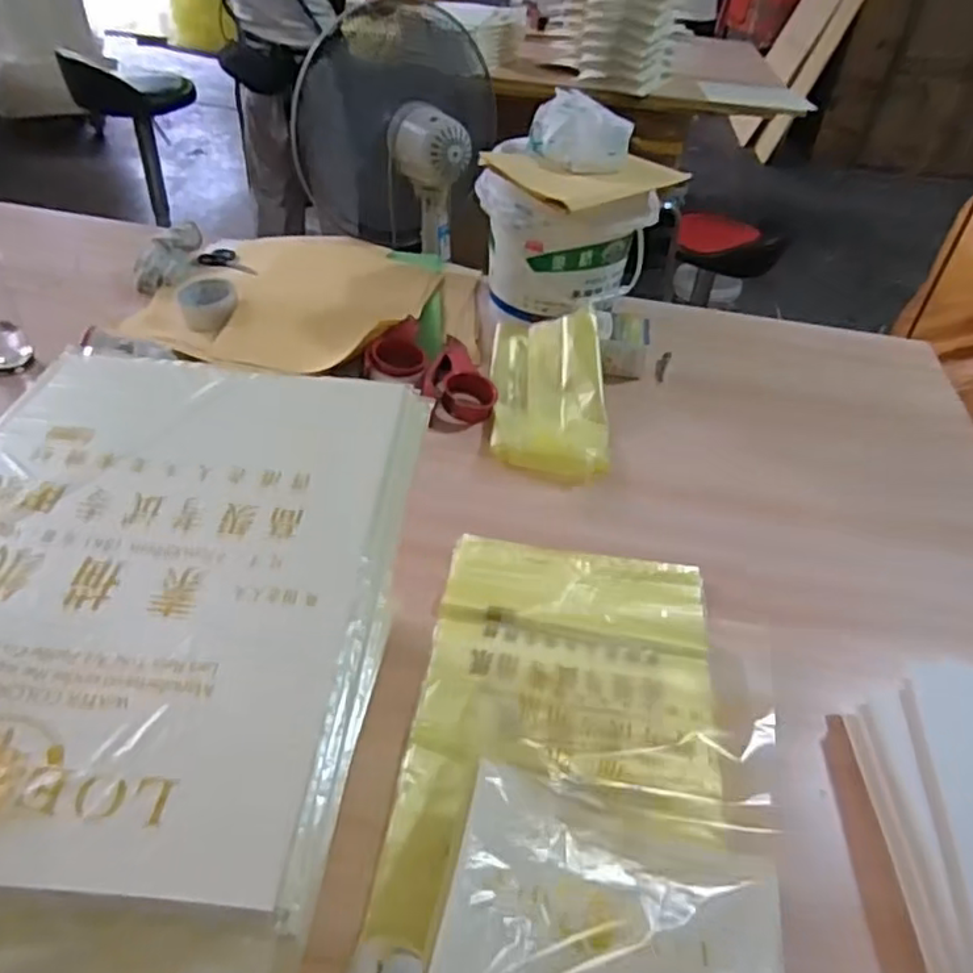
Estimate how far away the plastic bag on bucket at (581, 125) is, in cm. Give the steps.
Edges: (536, 110), (623, 163)
Actual size across the view ≈ 15.7 cm
Size in pixels = √((623 - 536)² + (163 - 110)²) = 102 px
Focal length ≈ 740 px
Distance = focal length × actual size / size in pixels = 740 × 15.7 / 102 = 113.9 cm
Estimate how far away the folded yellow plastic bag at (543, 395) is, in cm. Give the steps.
Edges: (576, 310), (576, 482)
Actual size across the view ≈ 25.4 cm
Size in pixels = 482 - 310 = 172 px
Distance = focal length × actual size / size in pixels = 740 × 25.4 / 172 = 109.3 cm
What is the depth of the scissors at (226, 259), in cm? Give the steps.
Edges: (195, 261), (256, 271)
Actual size across the view ≈ 11.1 cm
Size in pixels = √((256 - 195)² + (271 - 261)²) = 62 px
Distance = focal length × actual size / size in pixels = 740 × 11.1 / 62 = 132.5 cm
